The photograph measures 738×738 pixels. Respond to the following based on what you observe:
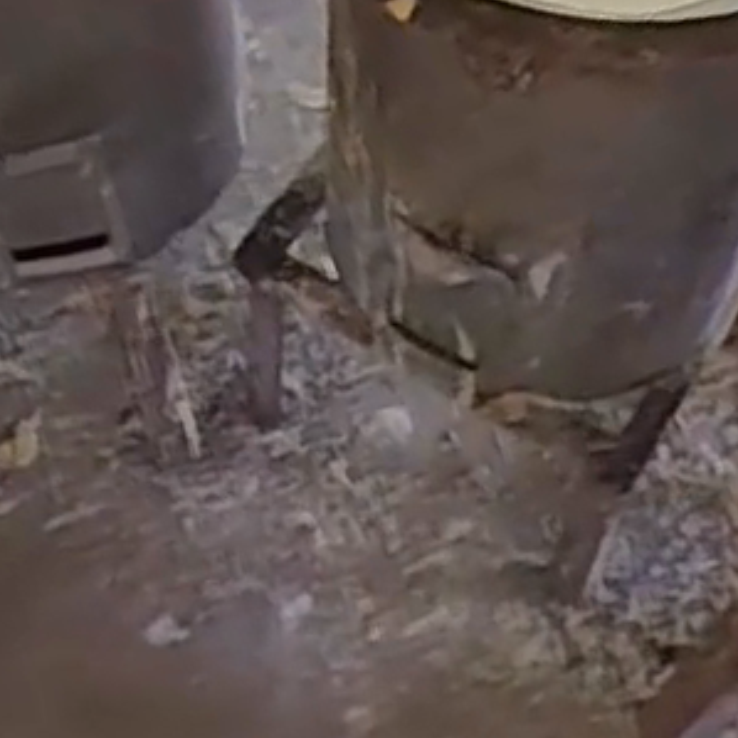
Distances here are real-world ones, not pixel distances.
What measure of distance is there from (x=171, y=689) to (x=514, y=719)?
0.333 metres

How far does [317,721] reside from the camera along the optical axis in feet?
5.059

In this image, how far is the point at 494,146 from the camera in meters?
1.035

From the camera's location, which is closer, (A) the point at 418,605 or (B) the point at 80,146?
(B) the point at 80,146

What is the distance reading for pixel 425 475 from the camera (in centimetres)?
164.9

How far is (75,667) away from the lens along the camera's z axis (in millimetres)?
1573

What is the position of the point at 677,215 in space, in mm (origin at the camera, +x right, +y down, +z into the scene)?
(218, -108, 1113)

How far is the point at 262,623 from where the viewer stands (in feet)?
5.209

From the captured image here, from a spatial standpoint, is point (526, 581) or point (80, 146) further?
point (526, 581)

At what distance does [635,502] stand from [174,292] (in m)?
0.551

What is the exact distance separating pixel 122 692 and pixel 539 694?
1.325 feet

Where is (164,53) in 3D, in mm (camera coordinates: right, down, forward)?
(-156, -240, 1187)

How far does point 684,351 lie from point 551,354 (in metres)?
0.135

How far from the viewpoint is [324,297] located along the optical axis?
1.392 metres

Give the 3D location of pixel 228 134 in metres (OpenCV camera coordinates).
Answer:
(-0.121, -0.201, 1.342)

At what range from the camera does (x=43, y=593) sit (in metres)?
1.605

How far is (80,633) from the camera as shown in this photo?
5.215ft

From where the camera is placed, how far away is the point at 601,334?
1.254m

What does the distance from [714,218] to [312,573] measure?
0.651 meters

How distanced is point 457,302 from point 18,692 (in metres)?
0.629
